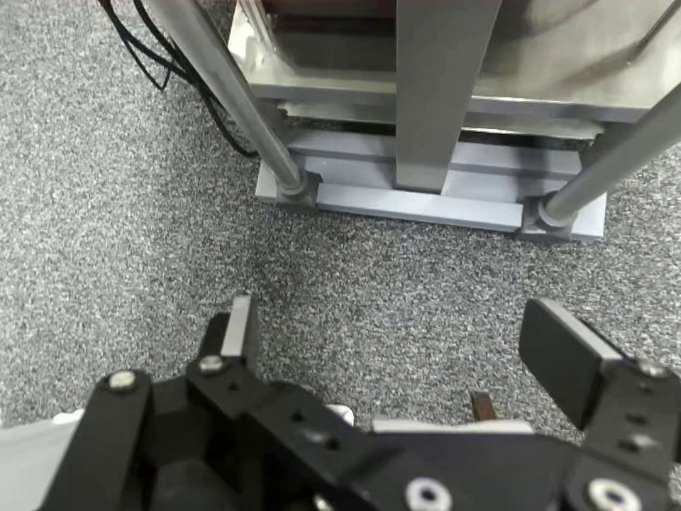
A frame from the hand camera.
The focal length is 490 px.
The point at column 88, row 85 lies at roughly 110.2 centimetres from the camera.
In camera coordinates, the point at column 623, row 30 has a depth of 64.2 centimetres.
In this photo, of the point at column 43, row 169 and the point at column 518, row 109, the one closer to the camera is the point at column 518, row 109.
The z-distance from the camera to the point at column 234, row 292 is 97.6 centimetres.
